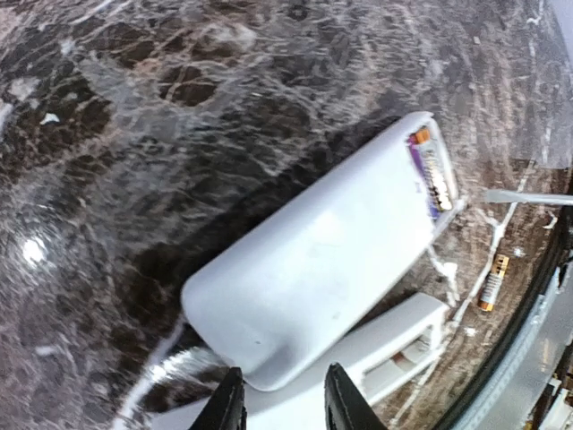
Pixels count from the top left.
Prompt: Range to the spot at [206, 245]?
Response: Approximately 10.4 cm

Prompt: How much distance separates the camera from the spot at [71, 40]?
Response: Approximately 7.5 cm

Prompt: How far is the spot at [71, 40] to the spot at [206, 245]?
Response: Approximately 8.7 cm

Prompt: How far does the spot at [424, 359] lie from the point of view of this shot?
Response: Approximately 13.7 cm

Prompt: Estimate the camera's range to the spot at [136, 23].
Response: Approximately 8.3 cm

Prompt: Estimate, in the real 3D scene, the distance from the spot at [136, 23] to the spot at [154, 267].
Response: Approximately 8.4 cm

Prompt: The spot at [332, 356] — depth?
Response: Approximately 11.9 cm

